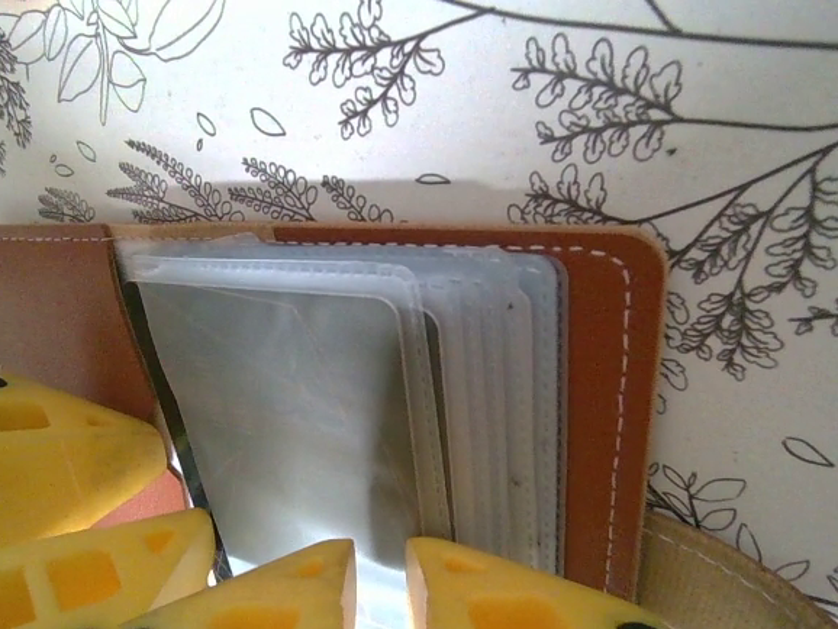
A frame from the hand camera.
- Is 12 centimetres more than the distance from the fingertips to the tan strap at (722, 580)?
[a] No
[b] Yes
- b
